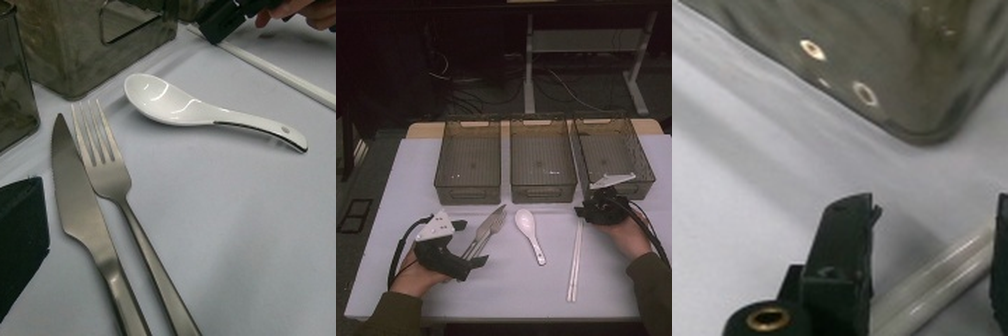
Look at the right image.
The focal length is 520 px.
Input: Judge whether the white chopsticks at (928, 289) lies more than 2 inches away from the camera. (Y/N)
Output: Y
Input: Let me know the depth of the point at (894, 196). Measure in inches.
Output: 4.7 inches
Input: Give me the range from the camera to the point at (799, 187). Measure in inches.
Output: 4.8 inches
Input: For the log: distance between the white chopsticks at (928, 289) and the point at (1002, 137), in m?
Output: 0.042 meters
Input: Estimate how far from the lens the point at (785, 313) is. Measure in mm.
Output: 65 millimeters
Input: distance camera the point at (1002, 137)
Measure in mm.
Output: 123 millimeters
